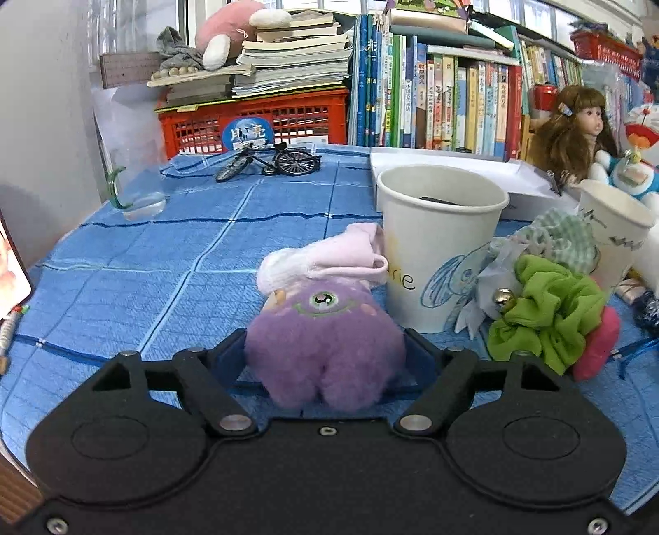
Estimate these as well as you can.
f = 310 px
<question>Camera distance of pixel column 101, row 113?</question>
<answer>approx. 36.6 centimetres</answer>
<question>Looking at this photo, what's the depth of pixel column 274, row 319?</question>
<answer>approx. 14.0 centimetres</answer>
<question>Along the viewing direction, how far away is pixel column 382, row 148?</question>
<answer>approx. 50.0 centimetres</answer>
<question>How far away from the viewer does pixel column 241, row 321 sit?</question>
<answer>approx. 19.0 centimetres</answer>
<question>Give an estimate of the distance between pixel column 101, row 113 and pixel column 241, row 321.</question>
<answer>approx. 46.3 centimetres</answer>
